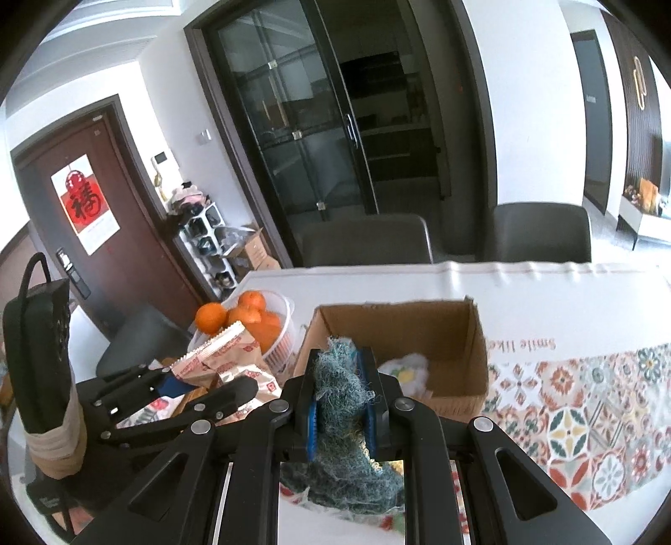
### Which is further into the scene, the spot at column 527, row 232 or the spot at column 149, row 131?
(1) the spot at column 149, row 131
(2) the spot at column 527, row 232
(1) the spot at column 149, row 131

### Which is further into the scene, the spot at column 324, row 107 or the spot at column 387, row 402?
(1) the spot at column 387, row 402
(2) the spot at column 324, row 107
(2) the spot at column 324, row 107

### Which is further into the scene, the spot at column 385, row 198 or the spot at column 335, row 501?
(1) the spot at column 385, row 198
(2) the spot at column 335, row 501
(1) the spot at column 385, row 198

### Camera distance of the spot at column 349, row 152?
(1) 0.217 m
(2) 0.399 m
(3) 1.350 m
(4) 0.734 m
(3) 1.350 m

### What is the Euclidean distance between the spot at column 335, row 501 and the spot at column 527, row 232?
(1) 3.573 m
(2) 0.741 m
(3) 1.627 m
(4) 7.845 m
(2) 0.741 m

